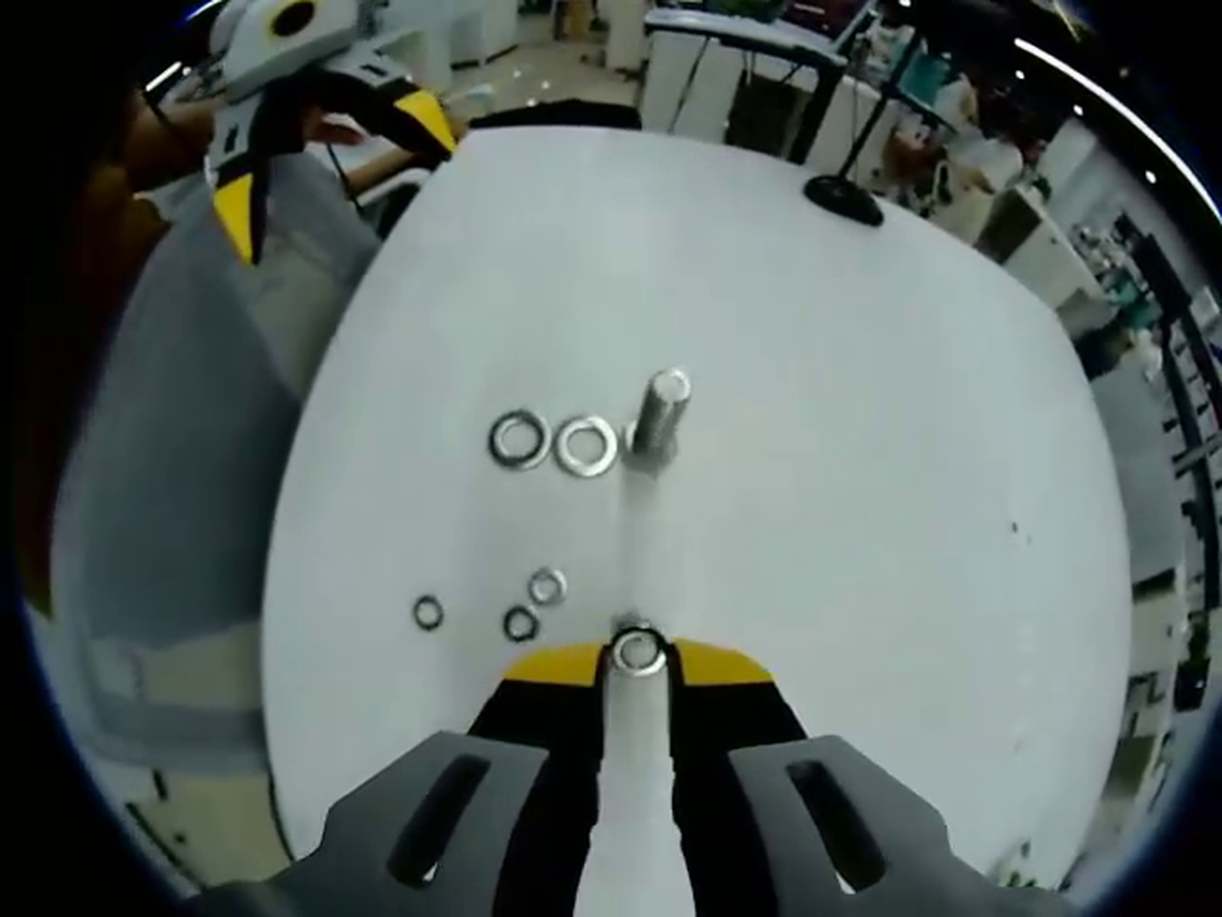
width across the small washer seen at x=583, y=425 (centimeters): 3.4
